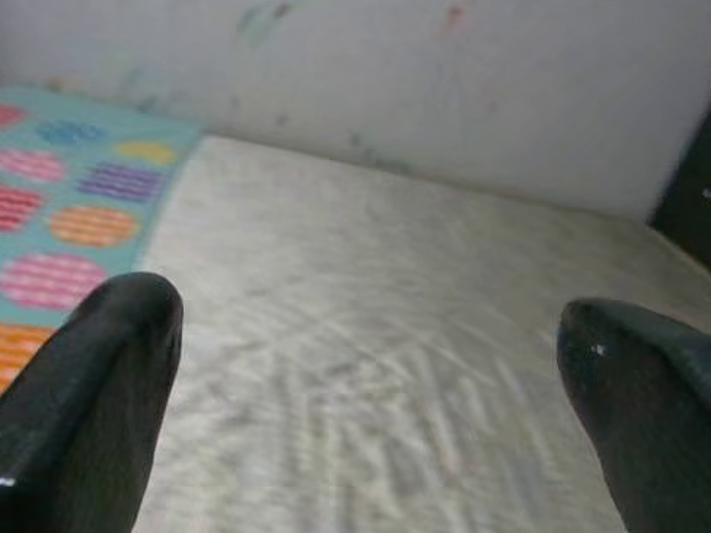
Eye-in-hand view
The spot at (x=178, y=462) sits fifty-five centimetres from the camera.
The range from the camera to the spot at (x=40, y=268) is seventy-seven centimetres.
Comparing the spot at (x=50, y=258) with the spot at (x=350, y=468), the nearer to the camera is the spot at (x=350, y=468).
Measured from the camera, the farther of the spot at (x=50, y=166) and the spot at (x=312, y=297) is the spot at (x=50, y=166).
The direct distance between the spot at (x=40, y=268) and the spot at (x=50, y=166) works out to thirty-two centimetres.
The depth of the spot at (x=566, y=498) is sixty-four centimetres.
